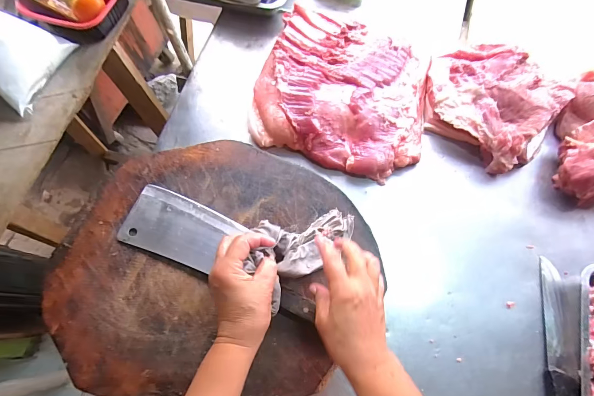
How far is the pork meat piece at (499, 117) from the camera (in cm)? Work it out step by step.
Edge pixels: (433, 59), (542, 137)
Real span ≈ 25.7 cm
Apparent span = sqrt((542 - 433)^2 + (137 - 59)^2) = 134 px
Focal length ≈ 330 px
Distance = focal length * real span / apparent span = 330 * 25.7 / 134 = 63.3 cm
